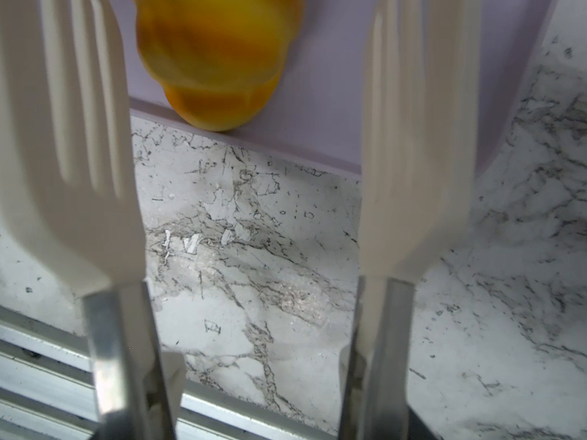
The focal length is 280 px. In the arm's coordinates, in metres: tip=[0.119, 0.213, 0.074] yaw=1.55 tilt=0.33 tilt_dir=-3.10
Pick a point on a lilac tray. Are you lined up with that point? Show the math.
Lilac tray: at (307, 127)
Where the gripper would land: (265, 292)
Offset right in the picture ~ 0.021 m
Offset up in the picture ~ 0.083 m
Picture right, in the arm's axes = (cos(yaw), sin(yaw)) = (cos(1.55), sin(1.55)) = (0.021, 1.000)
Picture up, in the arm's axes = (-sin(yaw), cos(yaw)) = (-1.000, 0.021)
Move = offset right * picture right + offset up * picture up = 0.021 * (0.021, 1.000) + 0.083 * (-1.000, 0.021) = (-0.083, 0.023) m
Goal = tip + move = (0.119, 0.213) + (-0.083, 0.023) = (0.036, 0.236) m
Length of the move = sqrt((-0.083)**2 + 0.023**2) = 0.086 m
Lined up (within 0.02 m)? 0.086 >= 0.02, so no
